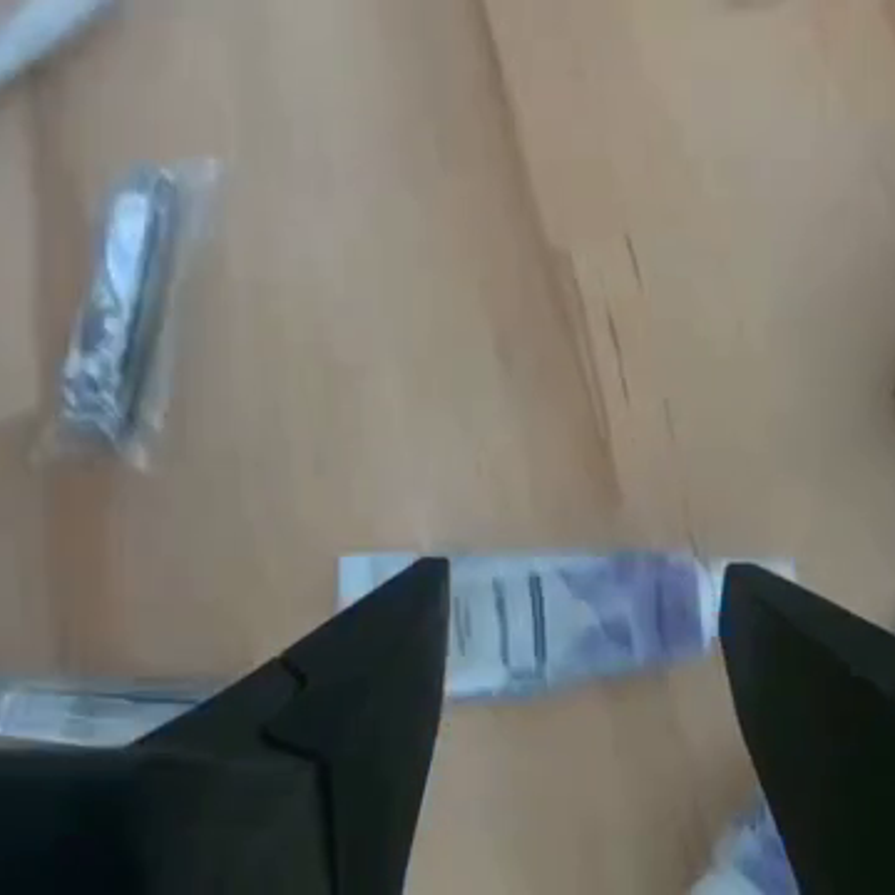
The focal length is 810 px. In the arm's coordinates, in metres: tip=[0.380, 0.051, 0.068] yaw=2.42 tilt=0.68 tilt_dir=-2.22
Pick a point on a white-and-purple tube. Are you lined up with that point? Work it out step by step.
White-and-purple tube: pixel (558, 617)
Spot straight below the gripper: (593, 635)
Offset right in the picture: about -0.008 m
Offset up in the picture: about 0.004 m
Picture right, in the arm's axes = (cos(yaw), sin(yaw)) = (cos(2.42), sin(2.42)) = (-0.751, 0.661)
Picture up, in the arm's axes = (-sin(yaw), cos(yaw)) = (-0.661, -0.751)
Move = offset right * picture right + offset up * picture up = -0.008 * (-0.751, 0.661) + 0.004 * (-0.661, -0.751) = (0.003, -0.008) m
New position = tip + move = (0.380, 0.051) + (0.003, -0.008) = (0.383, 0.043) m
Distance to move = sqrt(0.003^2 + (-0.008)^2) = 0.009 m
Lined up (within 0.02 m)? 0.009 < 0.02, so yes
